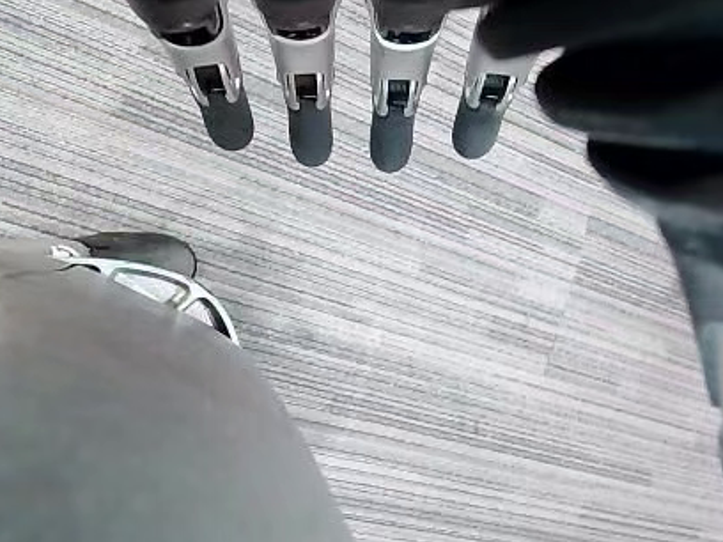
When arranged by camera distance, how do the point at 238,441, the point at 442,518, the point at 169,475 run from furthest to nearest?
the point at 442,518, the point at 238,441, the point at 169,475

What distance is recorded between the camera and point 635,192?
0.078 metres

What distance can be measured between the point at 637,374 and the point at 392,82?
786mm

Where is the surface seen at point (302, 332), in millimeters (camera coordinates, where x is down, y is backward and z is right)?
(72, -638, -69)

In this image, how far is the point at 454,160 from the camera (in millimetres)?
691

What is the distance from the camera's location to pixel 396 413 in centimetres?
67.7

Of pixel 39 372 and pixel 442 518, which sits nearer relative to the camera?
pixel 39 372

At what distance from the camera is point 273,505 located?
0.115 meters

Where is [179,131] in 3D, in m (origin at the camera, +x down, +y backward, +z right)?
(-0.148, -0.586, -0.192)

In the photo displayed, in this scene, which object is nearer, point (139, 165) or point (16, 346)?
point (16, 346)

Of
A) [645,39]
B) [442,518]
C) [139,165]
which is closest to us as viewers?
[645,39]

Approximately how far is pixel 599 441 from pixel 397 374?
0.336 metres

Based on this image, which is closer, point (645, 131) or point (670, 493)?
point (645, 131)

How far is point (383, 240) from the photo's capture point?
2.179 ft

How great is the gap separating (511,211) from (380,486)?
0.393 m

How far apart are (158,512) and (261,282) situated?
0.531 metres

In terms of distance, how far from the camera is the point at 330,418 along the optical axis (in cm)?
65.2

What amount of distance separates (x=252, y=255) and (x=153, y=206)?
11.5 cm

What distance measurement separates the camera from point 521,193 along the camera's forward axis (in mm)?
722

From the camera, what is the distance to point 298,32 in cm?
12.7

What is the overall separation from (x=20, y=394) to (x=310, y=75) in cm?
10.2

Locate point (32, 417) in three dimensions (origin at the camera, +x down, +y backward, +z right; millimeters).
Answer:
(29, -107, -64)

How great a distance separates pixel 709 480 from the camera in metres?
0.841
